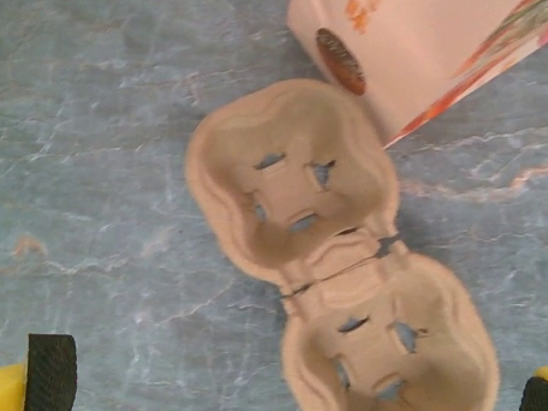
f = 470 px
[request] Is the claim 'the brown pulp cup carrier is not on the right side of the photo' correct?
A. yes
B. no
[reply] B
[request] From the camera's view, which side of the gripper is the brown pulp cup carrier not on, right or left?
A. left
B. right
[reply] A
